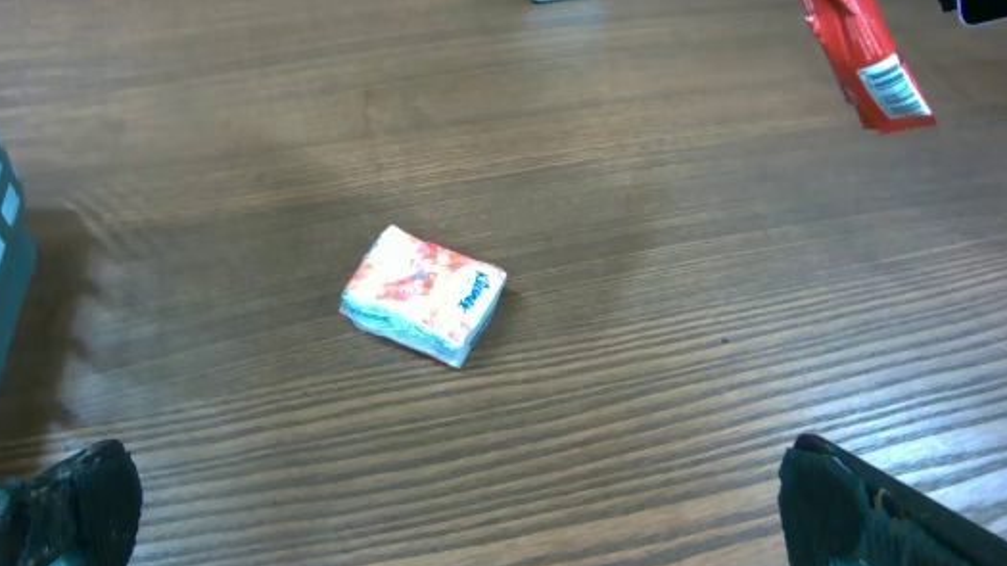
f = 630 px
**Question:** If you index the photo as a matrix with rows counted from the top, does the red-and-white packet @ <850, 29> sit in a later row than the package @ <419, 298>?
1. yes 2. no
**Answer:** 2

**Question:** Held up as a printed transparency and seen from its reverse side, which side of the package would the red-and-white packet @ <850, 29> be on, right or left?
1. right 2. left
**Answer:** 2

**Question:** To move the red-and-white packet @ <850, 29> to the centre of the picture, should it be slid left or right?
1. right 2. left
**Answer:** 2

